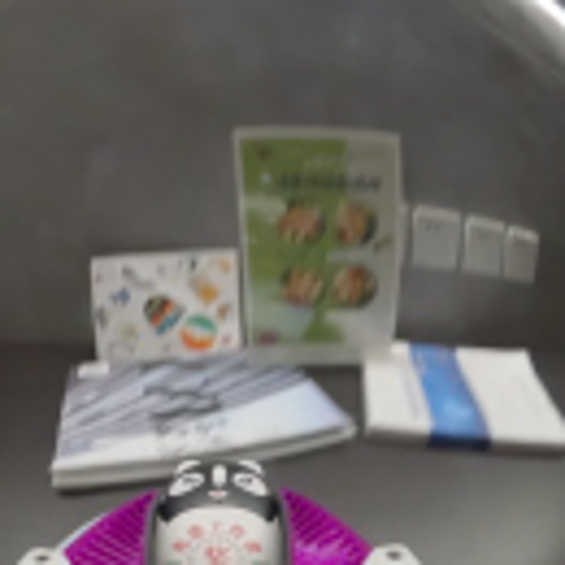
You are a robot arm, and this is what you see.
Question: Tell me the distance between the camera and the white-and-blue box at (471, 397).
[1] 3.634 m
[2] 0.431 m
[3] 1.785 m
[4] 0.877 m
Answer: 2

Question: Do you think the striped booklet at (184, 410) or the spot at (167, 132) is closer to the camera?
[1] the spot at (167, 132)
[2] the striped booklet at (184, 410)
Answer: 2

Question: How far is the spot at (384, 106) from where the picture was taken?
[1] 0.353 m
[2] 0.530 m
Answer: 2

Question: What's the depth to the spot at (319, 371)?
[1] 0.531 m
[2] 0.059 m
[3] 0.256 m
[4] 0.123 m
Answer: 1

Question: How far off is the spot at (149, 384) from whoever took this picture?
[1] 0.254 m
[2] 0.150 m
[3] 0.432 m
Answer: 3

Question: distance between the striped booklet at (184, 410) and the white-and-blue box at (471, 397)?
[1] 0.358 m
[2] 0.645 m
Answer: 1

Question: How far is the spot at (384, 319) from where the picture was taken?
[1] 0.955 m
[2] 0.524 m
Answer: 2

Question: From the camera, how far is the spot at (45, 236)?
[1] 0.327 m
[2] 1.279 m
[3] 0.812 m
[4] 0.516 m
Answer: 4

